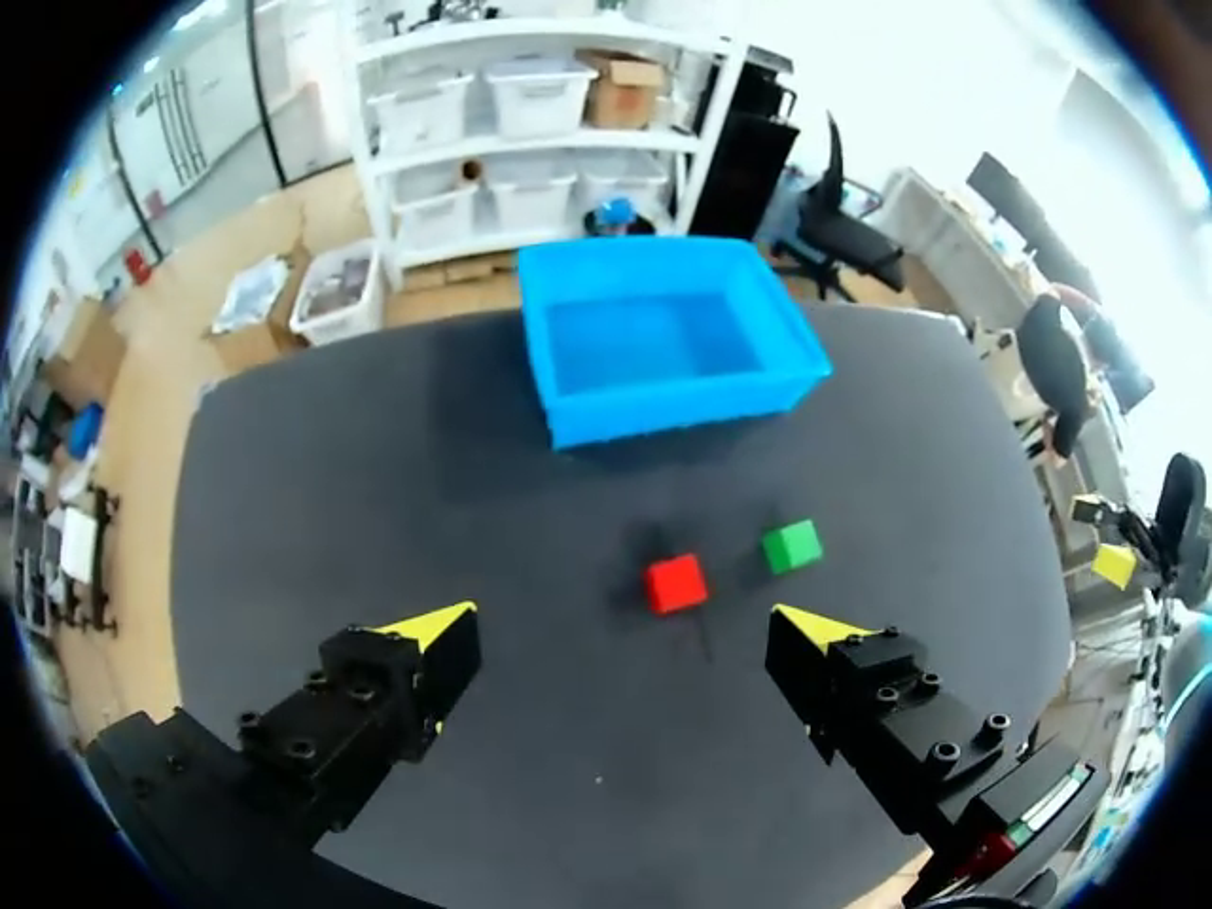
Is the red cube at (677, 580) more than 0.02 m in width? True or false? True
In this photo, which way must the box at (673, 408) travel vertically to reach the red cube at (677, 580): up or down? down
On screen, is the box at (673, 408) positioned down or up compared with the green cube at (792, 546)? up
